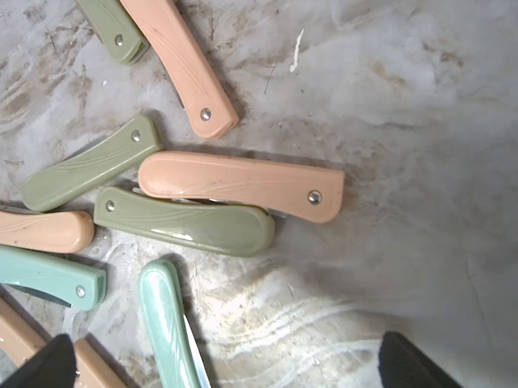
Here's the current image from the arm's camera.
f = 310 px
[INFO] lateral and vertical TCP move to the mint knife: 27 mm to the left, 53 mm down
[INFO] forward gap from fingertips along the tool axis to the mint knife: 36 mm
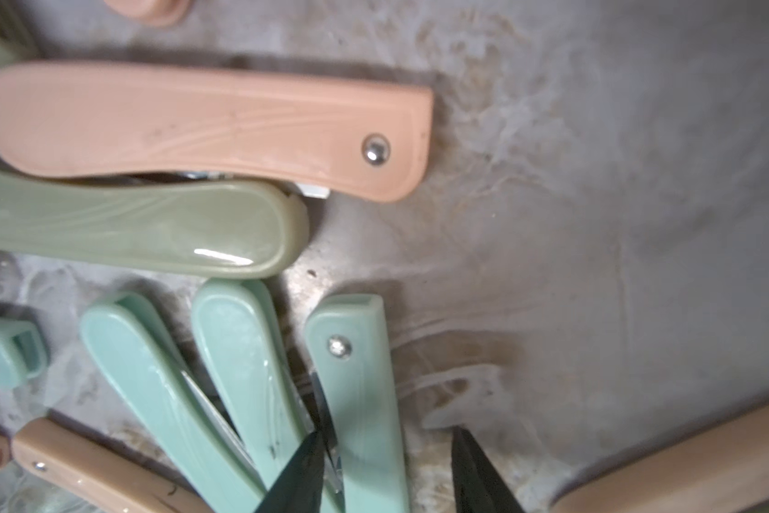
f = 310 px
[INFO] lateral and vertical TCP move to the slim mint-teal folded plastic knife located at (361, 379): 8 mm to the left, 27 mm up
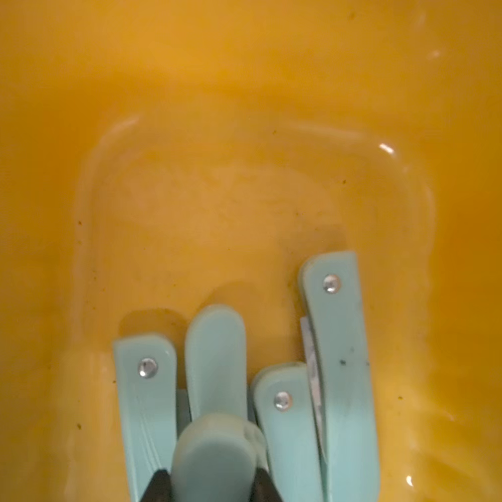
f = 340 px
[INFO] lateral and vertical TCP move to the mint knife located at (208, 444): 1 mm to the left, 21 mm up
